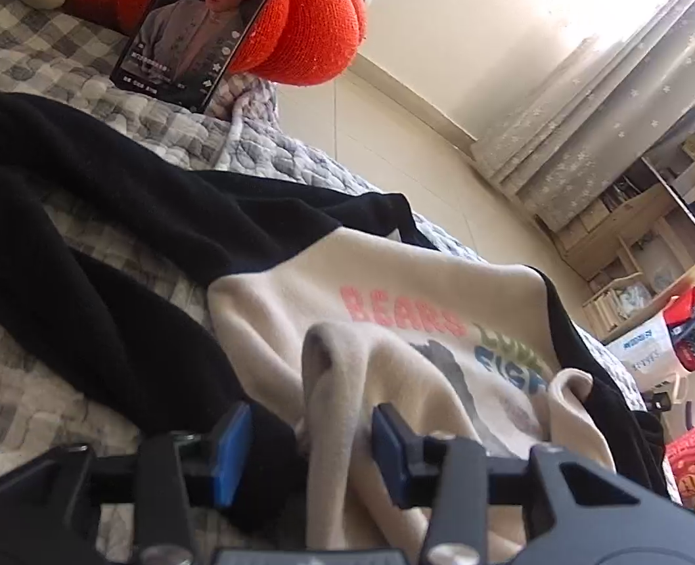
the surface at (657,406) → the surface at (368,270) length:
6.5 feet.
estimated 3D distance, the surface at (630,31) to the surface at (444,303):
7.0 feet.
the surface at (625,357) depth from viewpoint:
6.0 feet.
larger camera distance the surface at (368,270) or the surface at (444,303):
The surface at (444,303).
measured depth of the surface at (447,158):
7.0 feet.
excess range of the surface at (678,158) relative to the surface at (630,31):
2.0 feet.
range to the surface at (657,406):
5.6 feet.
